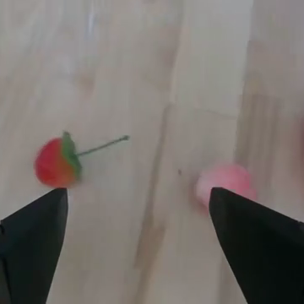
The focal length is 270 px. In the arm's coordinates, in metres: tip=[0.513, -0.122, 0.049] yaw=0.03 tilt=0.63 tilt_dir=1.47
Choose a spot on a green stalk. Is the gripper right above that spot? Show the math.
Green stalk: pixel (70, 150)
Going straight down, the gripper lands at: (126, 211)
Gap right in the picture ≈ -0.031 m
Gap up in the picture ≈ 0.031 m
Picture right, in the arm's axes = (cos(yaw), sin(yaw)) = (cos(0.03), sin(0.03)) = (1.000, 0.030)
Picture up, in the arm's axes = (-sin(yaw), cos(yaw)) = (-0.030, 1.000)
Move = gap right × picture right + gap up × picture up = -0.031 × (1.000, 0.030) + 0.031 × (-0.030, 1.000) = (-0.032, 0.030) m
New position = tip + move = (0.513, -0.122) + (-0.032, 0.030) = (0.481, -0.092) m
Distance to move = √((-0.032)² + 0.030²) = 0.044 m
Lined up (within 0.02 m)? 0.044 ≥ 0.02, so no
